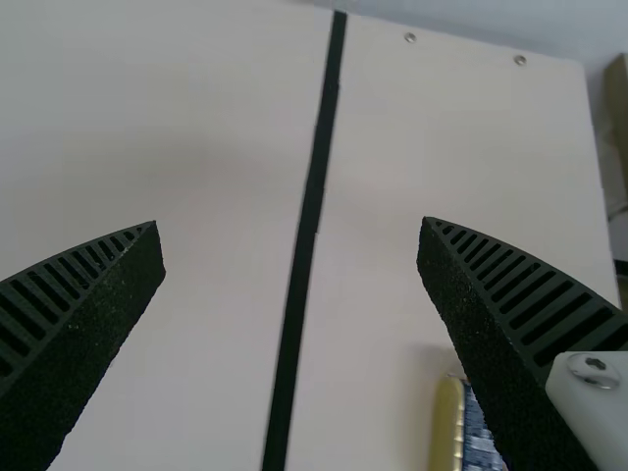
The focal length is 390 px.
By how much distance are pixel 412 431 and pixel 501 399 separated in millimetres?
272

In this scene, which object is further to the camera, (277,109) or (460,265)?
(277,109)

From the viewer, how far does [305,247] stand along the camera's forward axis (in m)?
0.356

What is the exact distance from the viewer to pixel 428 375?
328 millimetres

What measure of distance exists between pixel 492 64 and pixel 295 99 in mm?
250

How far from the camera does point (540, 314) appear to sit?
7.5cm

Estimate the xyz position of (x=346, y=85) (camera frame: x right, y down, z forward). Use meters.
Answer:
(0.036, -0.167, 0.429)

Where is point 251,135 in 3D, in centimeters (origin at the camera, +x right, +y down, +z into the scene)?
(-6.4, -10.1, 39.1)

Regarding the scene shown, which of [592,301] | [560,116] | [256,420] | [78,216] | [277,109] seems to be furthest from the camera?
[560,116]

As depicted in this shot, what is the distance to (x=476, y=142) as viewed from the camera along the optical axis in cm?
42.0

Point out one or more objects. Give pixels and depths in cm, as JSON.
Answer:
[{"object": "can", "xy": [449, 428], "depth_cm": 28.0}]

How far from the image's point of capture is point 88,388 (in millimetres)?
84

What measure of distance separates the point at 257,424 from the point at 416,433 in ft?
0.423

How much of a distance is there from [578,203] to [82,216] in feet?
1.622

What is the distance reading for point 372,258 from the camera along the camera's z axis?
360mm

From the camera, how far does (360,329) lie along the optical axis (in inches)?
13.21

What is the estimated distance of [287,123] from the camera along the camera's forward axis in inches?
15.81

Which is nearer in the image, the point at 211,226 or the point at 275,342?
the point at 275,342
